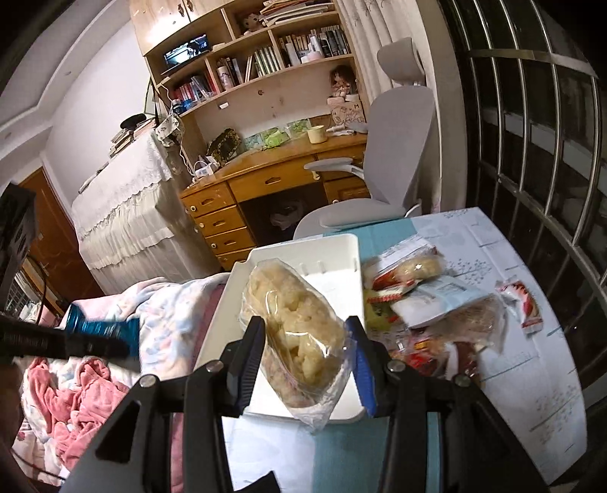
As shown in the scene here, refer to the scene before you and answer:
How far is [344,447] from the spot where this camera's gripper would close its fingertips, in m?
0.236

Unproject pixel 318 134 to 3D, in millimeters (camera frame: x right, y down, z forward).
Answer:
(68, -633, 1035)

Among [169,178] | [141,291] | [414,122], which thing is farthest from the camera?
[169,178]

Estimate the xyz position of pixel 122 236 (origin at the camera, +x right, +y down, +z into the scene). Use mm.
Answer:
(-1297, -175, 1272)

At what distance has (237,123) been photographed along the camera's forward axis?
4.464ft

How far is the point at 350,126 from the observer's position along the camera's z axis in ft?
3.483

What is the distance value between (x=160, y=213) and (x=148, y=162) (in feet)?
1.157

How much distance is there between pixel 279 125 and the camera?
1.374 metres

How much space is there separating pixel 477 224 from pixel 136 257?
1.888m

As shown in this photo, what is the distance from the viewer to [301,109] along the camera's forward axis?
1.293m

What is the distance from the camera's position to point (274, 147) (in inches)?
50.50

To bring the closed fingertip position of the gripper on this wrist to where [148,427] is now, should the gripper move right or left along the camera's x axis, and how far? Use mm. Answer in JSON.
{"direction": "left", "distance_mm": 46}

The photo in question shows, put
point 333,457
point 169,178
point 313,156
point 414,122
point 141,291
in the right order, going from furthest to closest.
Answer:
point 169,178
point 313,156
point 141,291
point 414,122
point 333,457

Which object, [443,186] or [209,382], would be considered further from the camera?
[443,186]

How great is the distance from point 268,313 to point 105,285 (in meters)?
2.396

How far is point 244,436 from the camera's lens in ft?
0.879

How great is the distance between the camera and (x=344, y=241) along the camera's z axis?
1.381ft

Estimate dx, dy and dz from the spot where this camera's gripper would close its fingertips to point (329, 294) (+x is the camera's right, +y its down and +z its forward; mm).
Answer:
(46, 26, 304)

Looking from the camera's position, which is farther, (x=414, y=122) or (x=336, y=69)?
(x=336, y=69)

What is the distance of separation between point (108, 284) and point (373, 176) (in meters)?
2.302

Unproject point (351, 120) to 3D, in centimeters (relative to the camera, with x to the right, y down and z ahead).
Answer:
(28.0, -84.9, 119.9)

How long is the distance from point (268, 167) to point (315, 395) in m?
1.127

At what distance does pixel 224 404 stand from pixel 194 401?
0.037 feet

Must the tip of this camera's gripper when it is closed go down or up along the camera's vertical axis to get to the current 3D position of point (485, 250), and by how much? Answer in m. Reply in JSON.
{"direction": "up", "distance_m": 0.058}

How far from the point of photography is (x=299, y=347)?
10.3cm

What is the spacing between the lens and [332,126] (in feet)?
4.018

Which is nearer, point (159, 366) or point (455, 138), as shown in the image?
point (455, 138)
